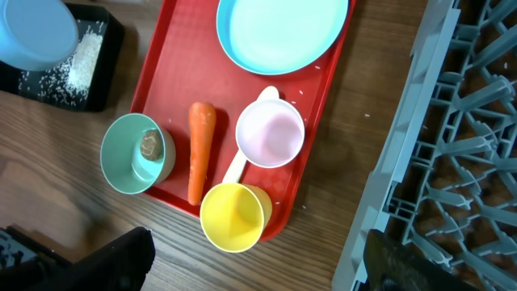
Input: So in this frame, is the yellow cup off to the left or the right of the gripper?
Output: left
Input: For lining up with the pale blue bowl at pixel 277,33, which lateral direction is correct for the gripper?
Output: right
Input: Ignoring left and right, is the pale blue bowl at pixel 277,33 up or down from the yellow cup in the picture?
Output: up
